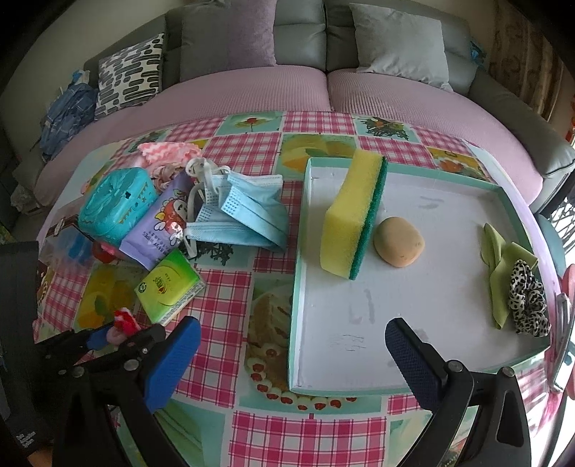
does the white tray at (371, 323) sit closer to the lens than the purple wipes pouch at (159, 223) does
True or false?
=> true
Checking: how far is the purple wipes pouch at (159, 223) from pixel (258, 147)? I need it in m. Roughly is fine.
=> 0.20 m
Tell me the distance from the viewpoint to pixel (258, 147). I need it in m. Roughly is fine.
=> 0.33 m
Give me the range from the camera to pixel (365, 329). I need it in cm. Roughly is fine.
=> 16 cm
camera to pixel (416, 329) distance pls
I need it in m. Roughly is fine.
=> 0.16 m
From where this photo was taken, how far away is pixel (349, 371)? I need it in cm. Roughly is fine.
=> 15 cm
